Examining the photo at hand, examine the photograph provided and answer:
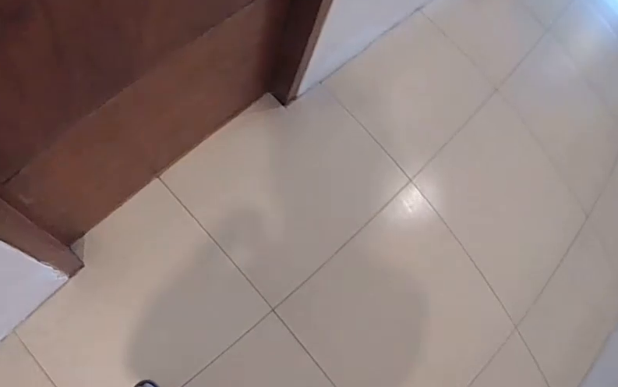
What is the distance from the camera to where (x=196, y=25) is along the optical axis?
857 mm

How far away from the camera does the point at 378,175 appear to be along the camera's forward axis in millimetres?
1451

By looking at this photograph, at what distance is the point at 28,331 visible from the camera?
3.507 feet

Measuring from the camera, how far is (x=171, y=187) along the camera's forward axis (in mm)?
1292

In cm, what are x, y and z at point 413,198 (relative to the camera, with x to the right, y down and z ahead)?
(32.7, 0.6, 146.2)

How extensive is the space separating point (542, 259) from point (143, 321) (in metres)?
1.294

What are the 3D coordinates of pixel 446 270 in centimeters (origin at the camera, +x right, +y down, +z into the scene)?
(43.4, 21.3, 142.6)

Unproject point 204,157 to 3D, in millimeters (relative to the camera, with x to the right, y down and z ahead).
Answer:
(-289, -102, 1332)

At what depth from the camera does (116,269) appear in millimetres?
1175

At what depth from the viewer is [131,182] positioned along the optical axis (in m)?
1.212

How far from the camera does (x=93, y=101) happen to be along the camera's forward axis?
0.772 m

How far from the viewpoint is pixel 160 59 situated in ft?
2.781

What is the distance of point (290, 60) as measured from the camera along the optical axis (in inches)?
54.02

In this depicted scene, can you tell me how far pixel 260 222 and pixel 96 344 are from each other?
556mm
